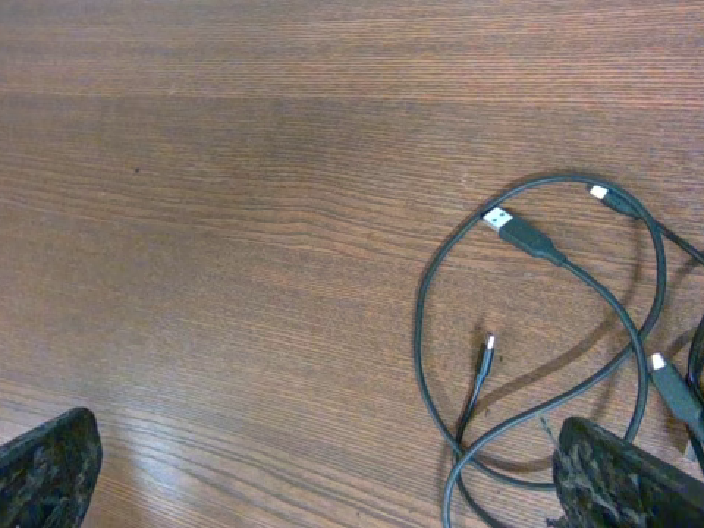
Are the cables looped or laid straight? Loosely looped
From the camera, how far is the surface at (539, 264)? around 10.7 inches
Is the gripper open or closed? Wide open
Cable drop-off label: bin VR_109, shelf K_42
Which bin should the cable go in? The cable should go in bin VR_109.
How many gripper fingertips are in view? Two
